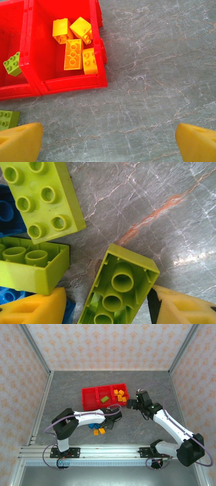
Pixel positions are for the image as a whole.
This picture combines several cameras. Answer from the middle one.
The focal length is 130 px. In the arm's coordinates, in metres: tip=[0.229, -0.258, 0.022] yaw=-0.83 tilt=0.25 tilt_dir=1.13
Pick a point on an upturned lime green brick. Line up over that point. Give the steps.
Upturned lime green brick: pixel (121, 286)
Where the gripper would land: (108, 292)
Offset right in the image ~ 0.010 m
Offset up in the image ~ 0.009 m
Image right, in the arm's axes = (cos(yaw), sin(yaw)) = (cos(-0.83), sin(-0.83)) = (0.675, -0.738)
Image up, in the arm's axes = (-sin(yaw), cos(yaw)) = (0.738, 0.675)
Move = offset right * image right + offset up * image up = 0.010 * (0.675, -0.738) + 0.009 * (0.738, 0.675) = (0.013, -0.001) m
New position = tip + move = (0.229, -0.258) + (0.013, -0.001) = (0.242, -0.259) m
Distance to move = sqrt(0.013**2 + (-0.001)**2) = 0.013 m
Lined up already (within 0.02 m)? 0.013 < 0.02, so yes
